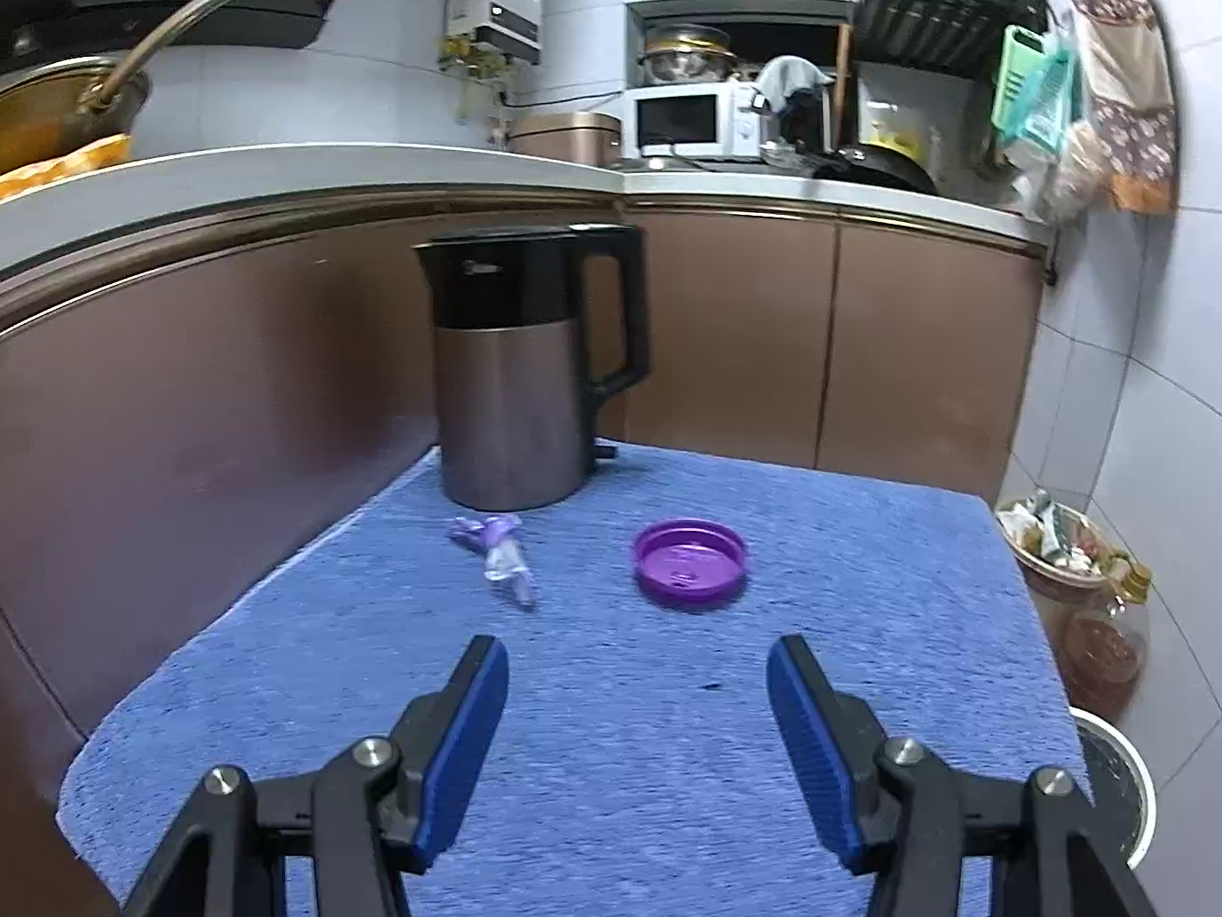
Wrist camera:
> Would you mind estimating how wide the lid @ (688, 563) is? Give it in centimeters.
8.3 cm
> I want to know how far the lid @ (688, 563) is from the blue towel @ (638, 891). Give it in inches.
9.8 in
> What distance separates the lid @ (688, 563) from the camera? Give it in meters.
0.406 m
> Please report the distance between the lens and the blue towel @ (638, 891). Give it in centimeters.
19.1 cm
